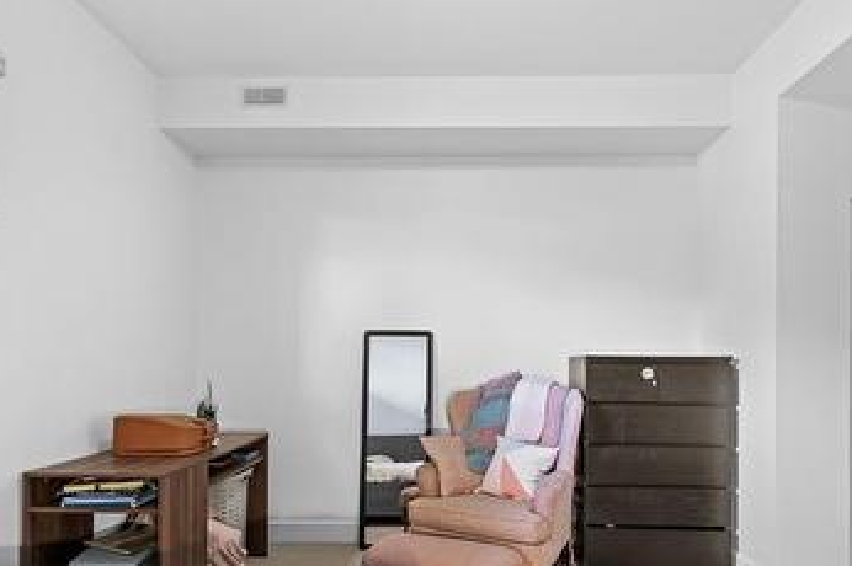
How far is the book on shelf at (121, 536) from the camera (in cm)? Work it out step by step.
Opposite edges: (91, 538), (155, 546)
Real size: about 26.3 cm
Size in the image = sqrt((155 - 91)^2 + (546 - 538)^2) = 64 px
Focal length: about 650 px
Depth = focal length * real size / size in the image = 650 * 26.3 / 64 = 267.1 cm
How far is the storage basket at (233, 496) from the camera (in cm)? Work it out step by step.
Opposite edges: (247, 468), (241, 531)
Real size: about 35.3 cm
Size in the image = sqrt((247 - 241)^2 + (531 - 468)^2) = 63 px
Depth = focal length * real size / size in the image = 650 * 35.3 / 63 = 364.2 cm
